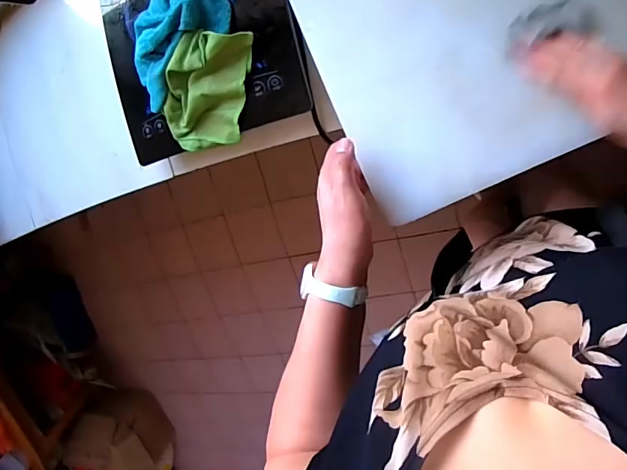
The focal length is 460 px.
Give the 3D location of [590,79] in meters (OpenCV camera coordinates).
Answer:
(0.246, -0.149, 0.349)

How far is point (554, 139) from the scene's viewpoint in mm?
401

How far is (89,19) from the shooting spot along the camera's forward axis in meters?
0.69

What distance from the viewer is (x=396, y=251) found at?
151.9cm

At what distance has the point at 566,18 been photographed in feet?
1.23

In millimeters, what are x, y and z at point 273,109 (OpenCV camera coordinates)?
(-55, -156, 567)

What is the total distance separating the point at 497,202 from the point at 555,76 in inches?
38.48

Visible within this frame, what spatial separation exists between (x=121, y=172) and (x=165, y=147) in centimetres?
15.6

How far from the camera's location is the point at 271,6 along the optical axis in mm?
509

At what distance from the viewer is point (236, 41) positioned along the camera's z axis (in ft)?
1.71

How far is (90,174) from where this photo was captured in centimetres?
77.5

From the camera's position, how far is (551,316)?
0.26m

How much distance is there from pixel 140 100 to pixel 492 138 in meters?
0.48

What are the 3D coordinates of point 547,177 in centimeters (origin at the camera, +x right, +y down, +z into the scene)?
(60.5, -15.4, 108.3)

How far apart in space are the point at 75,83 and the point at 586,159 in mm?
1245

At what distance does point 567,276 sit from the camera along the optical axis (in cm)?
28.0
